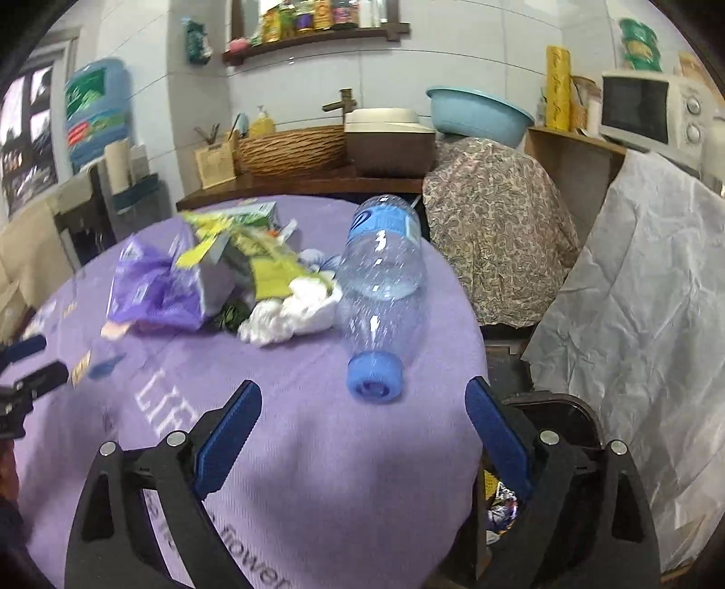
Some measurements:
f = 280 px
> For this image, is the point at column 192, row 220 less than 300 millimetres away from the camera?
yes
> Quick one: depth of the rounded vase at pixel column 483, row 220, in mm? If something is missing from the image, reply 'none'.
none
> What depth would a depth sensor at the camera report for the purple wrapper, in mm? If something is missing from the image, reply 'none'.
198
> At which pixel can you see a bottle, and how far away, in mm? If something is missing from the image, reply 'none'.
column 383, row 267, 182 millimetres
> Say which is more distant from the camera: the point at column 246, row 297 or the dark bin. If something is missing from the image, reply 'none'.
dark bin
